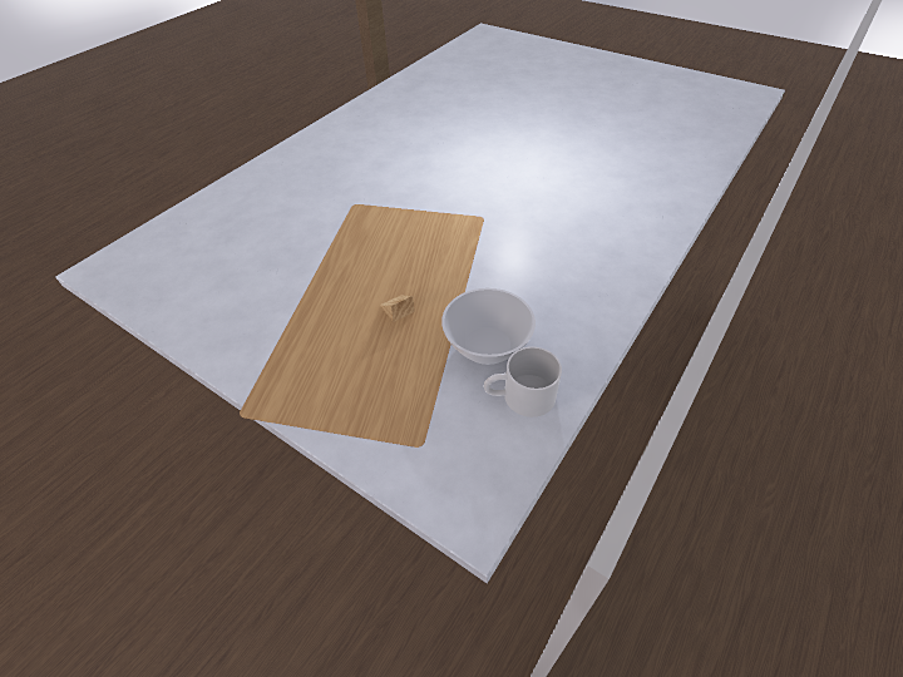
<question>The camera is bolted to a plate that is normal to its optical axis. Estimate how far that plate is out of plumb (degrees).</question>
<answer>about 49 deg</answer>
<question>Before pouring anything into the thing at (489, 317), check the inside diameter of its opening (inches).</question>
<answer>about 6 inches</answer>
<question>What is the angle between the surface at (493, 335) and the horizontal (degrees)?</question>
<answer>about 1 deg</answer>
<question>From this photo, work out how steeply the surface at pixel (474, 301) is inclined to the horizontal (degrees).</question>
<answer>about 66 deg</answer>
